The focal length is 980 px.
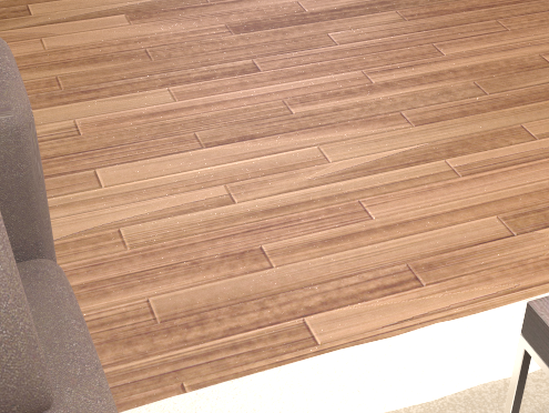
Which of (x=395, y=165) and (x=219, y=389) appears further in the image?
(x=395, y=165)

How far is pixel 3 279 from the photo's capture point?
1.04 m

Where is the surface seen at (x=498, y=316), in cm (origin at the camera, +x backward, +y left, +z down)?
(-205, -47, 23)

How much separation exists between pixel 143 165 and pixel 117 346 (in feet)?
2.12

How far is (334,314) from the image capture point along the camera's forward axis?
2.06 meters

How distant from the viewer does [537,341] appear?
1.26m

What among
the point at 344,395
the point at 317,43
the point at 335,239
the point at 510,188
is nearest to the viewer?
the point at 344,395

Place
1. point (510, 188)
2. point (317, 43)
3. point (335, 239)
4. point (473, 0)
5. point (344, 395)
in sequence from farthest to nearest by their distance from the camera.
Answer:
point (473, 0) > point (317, 43) > point (510, 188) > point (335, 239) > point (344, 395)

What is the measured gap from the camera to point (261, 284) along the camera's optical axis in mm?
2139

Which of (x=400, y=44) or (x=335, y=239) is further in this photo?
(x=400, y=44)

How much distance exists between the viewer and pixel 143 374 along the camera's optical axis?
6.31ft

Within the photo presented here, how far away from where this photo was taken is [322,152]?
2563mm

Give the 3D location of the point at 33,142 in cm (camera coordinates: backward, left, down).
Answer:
(-129, 31, -8)

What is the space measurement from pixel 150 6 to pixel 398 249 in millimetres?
1455

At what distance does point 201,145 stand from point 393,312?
776mm

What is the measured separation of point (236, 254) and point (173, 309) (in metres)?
0.22

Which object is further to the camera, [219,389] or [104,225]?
[104,225]

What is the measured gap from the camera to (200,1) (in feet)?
10.8

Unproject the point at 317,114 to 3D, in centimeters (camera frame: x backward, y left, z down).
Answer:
(-272, -12, -25)

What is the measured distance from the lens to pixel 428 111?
274 cm

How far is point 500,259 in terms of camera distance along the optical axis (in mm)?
2217

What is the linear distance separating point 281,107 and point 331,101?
0.48 feet

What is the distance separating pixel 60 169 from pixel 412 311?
978 mm
